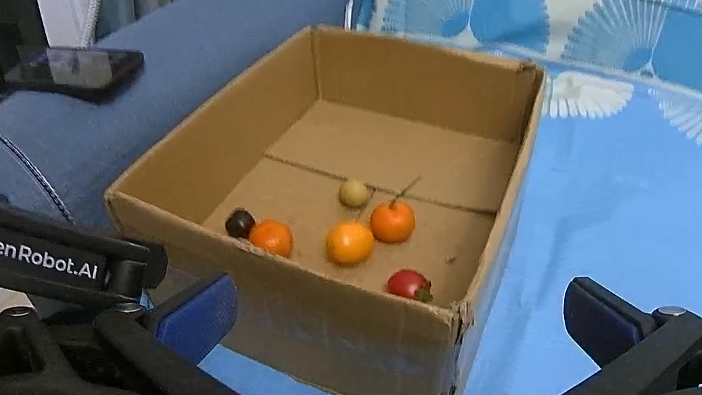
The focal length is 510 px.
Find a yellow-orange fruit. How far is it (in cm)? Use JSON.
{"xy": [349, 242], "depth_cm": 40.8}
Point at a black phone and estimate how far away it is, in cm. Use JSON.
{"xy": [75, 68], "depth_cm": 41.4}
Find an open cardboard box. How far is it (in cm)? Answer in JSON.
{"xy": [339, 349], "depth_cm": 31.4}
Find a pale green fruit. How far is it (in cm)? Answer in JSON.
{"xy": [354, 191], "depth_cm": 48.0}
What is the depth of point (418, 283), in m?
0.376
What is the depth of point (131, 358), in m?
0.069
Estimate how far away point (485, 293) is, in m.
0.326
